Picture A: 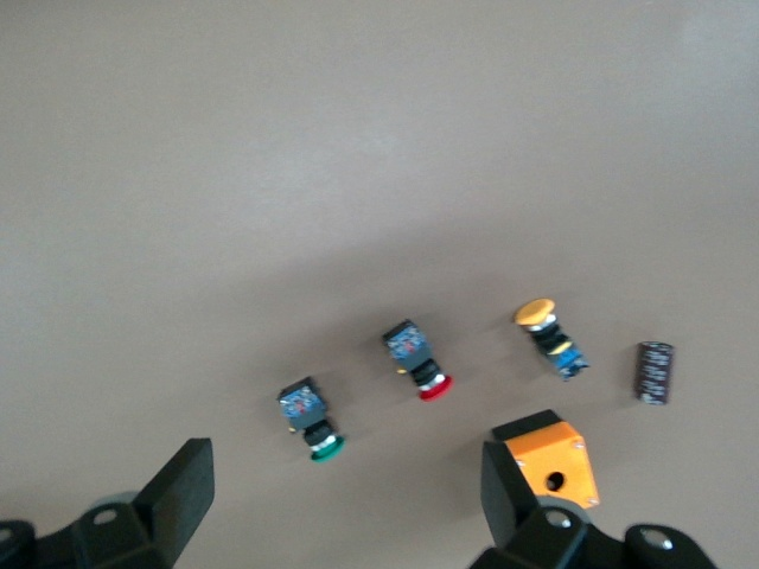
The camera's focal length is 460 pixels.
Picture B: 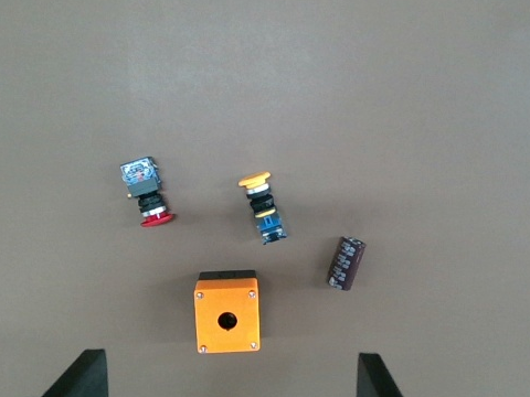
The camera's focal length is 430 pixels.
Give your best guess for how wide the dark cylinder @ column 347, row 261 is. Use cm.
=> 3.4
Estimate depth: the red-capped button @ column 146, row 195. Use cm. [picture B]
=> 49.3
